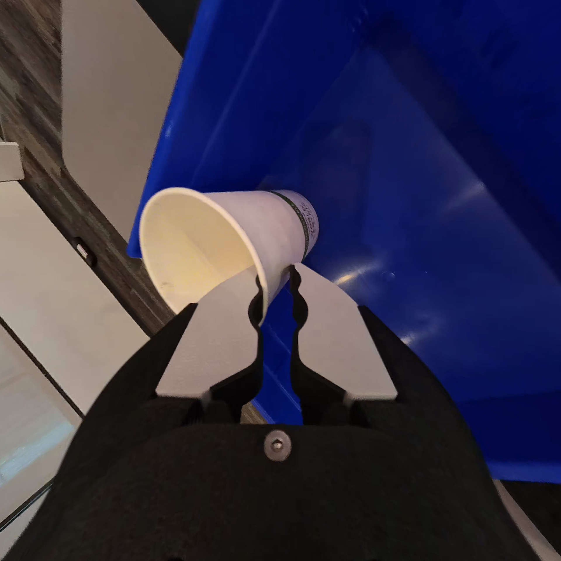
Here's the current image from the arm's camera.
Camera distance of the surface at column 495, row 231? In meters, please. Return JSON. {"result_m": 0.145}
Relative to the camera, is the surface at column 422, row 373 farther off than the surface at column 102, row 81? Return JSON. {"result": false}
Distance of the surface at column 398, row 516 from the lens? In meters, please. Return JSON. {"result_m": 0.041}
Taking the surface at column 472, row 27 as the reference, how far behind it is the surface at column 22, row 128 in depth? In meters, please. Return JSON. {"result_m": 1.837}
